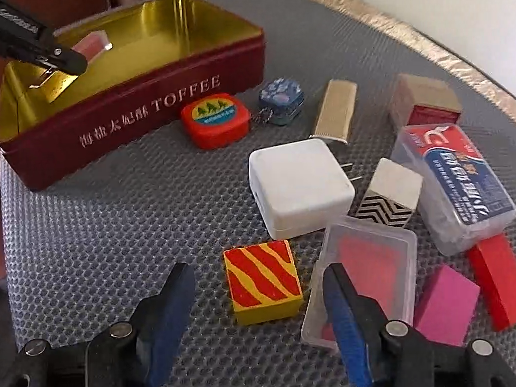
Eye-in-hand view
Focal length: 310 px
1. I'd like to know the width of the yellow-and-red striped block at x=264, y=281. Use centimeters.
Close to 3.5 centimeters.
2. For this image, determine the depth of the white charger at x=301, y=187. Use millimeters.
Its depth is about 180 millimeters.
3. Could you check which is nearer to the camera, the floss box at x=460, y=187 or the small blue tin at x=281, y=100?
Looks like the floss box.
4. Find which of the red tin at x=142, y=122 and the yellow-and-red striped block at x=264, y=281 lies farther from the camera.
The red tin is the farther one.
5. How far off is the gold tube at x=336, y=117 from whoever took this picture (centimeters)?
It's about 23.3 centimeters away.
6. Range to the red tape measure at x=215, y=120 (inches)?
I'd say 9.2 inches.
